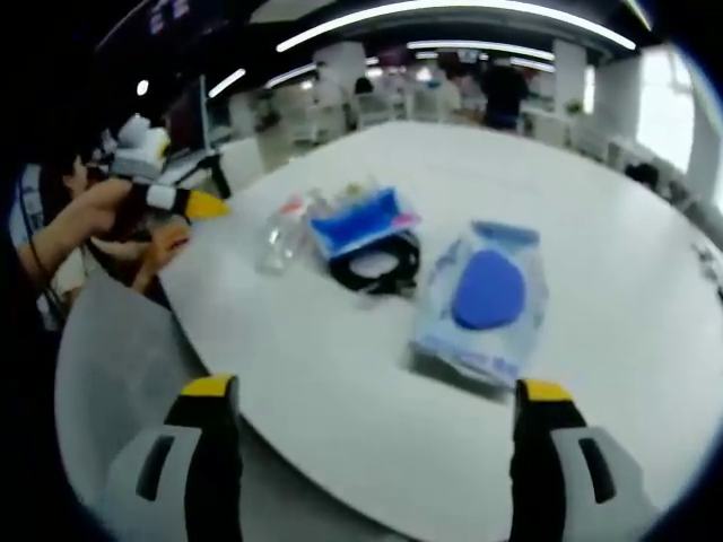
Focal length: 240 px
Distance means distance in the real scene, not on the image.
How far off is pixel <259, 94> from pixel <574, 236>? No need to be exact.
Answer:
216 inches
How far back from the lens is pixel <574, 236>? No need to be exact.
Answer:
11 inches
At what distance from the camera does pixel <190, 314> appear? No need to be exact.
Answer:
11 inches
Kindly provide the distance between pixel <510, 446> and pixel <190, 314>. No need to be exact.
Answer:
16 inches
Is pixel <376, 401> further away from the camera than pixel <259, 94>?
Answer:
nope
depth from camera for pixel <510, 446>
No need to be exact.
Answer:
5 inches
Tell me the distance from the viewpoint to pixel <349, 142>. No need to be exact.
Answer:
30 inches
